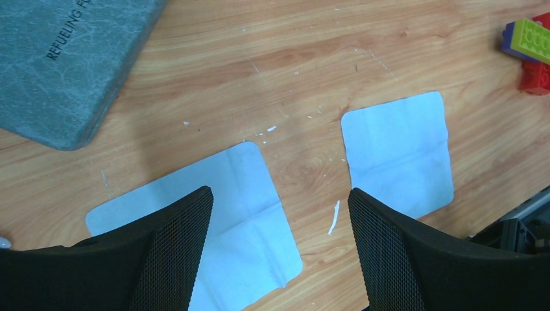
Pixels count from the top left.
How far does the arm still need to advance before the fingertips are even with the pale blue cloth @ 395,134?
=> 129 millimetres.
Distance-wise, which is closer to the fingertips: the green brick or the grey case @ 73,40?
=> The grey case.
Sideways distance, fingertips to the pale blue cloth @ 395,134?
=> 120 millimetres right.
